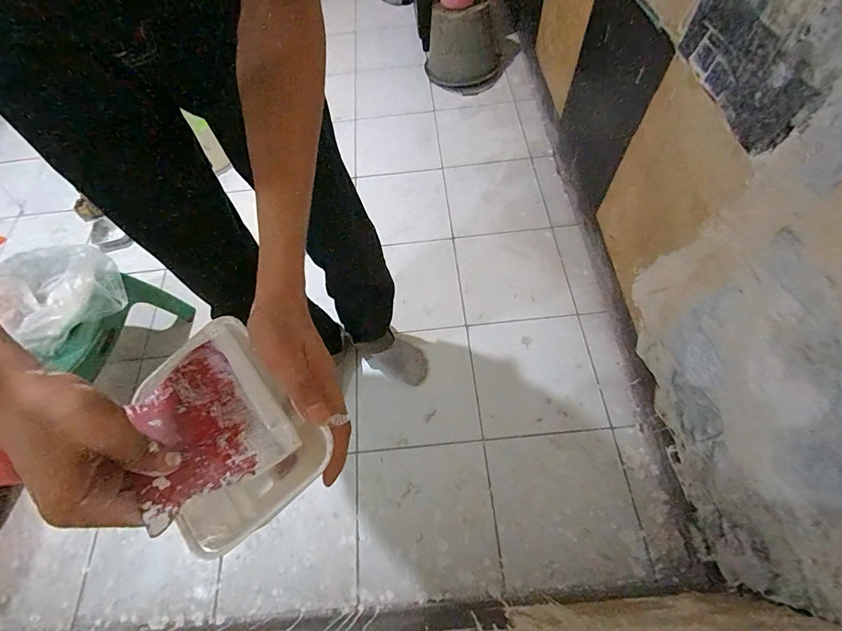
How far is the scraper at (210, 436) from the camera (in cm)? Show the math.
Opposite edges: (142, 517), (294, 426)
Real size ≈ 13.3 cm
Size in pixels = √((294 − 142)² + (517 − 426)²) = 177 px
Focal length ≈ 390 px
Distance = focal length × real size / size in pixels = 390 × 13.3 / 177 = 29.3 cm
